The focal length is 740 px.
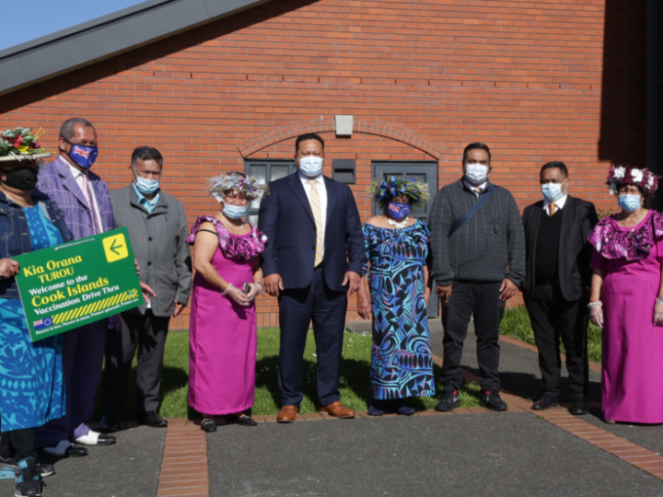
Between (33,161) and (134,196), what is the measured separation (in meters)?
1.28

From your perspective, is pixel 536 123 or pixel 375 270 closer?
pixel 375 270

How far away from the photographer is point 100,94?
10.4 m

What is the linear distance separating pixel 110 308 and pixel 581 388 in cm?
365

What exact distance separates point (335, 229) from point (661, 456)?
2.80 metres

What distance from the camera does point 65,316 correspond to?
14.2ft

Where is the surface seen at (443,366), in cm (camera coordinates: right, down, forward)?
(91, 96, 595)

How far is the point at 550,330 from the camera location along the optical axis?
237 inches

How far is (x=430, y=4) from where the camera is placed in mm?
11064

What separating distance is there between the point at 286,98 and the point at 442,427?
21.6 feet

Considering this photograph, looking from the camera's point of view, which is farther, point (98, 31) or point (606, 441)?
point (98, 31)

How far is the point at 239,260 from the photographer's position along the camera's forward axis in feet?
18.2

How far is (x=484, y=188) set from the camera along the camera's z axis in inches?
237

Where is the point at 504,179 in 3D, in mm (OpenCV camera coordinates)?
(2620, -1055, 11102)

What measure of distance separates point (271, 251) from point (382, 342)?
1139mm

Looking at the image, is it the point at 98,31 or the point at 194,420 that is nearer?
the point at 194,420

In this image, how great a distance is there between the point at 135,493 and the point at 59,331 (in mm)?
1013

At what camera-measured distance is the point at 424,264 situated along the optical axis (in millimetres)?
5927

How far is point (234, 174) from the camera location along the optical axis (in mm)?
5547

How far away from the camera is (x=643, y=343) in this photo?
546 cm

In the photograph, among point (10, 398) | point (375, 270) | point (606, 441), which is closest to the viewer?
point (10, 398)

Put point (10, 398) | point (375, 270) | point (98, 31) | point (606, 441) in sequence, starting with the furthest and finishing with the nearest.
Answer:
point (98, 31) → point (375, 270) → point (606, 441) → point (10, 398)

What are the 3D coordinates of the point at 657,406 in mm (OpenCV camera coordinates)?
(2423, 1176, 5390)
